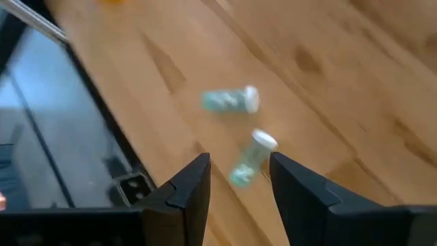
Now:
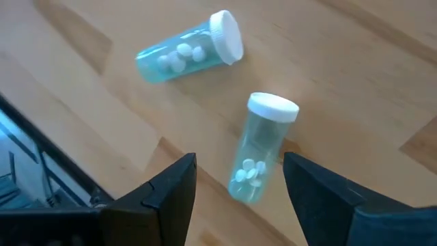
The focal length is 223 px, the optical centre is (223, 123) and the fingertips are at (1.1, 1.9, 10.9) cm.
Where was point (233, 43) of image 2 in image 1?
[254, 103]
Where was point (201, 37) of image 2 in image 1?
[239, 96]
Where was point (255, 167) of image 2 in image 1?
[246, 170]
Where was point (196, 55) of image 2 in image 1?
[234, 103]
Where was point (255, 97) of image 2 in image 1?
[258, 132]
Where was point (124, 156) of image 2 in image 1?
[166, 146]
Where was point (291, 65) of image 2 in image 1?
[279, 122]
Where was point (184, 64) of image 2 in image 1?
[226, 106]
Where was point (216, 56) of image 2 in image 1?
[243, 107]
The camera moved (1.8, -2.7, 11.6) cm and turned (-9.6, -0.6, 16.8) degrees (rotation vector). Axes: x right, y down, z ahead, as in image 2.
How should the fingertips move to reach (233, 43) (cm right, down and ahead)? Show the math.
Match in image 1: (254, 103)
Lens distortion: small, but the shift is too small to rely on once the turn is undone
Depth ≈ 12.3 cm
Right of the camera = (x − centre x) × depth / focal length = (233 − 223) × 12.3 / 223 = 0.6 cm
Down from the camera = (y − centre y) × depth / focal length = (43 − 123) × 12.3 / 223 = -4.4 cm
Offset = (right, down, depth) − fingertips = (0.6, -4.4, 12.3) − (1.1, 1.9, 10.9) = (-0.5, -6.3, 1.4) cm
If I closed now, would that point be between the fingertips? no
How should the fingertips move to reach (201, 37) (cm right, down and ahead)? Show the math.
Match in image 1: (239, 96)
Lens distortion: small
Without the rotation = (239, 96) rotated by (9.6, 0.6, -16.8) degrees = (228, 53)
Parallax in x = 228 − 201 = 27 px
Pixels from centre = 228 − 223 = 5 px
Depth = (focal length × move right − pixels from centre × move ahead) / parallax = (223 × 1.8 − 5 × 11.6) / 27 = (401.4 − 58) / 27 = 343.4 / 27 = 12.7 cm
Right of the camera = (x − centre x) × depth / focal length = (201 − 223) × 12.7 / 223 = -1.3 cm
Down from the camera = (y − centre y) × depth / focal length = (37 − 123) × 12.7 / 223 = -4.9 cm
Offset = (right, down, depth) − fingertips = (-1.3, -4.9, 12.7) − (1.1, 1.9, 10.9) = (-2.4, -6.8, 1.8) cm
If I closed now, would that point be between the fingertips? no
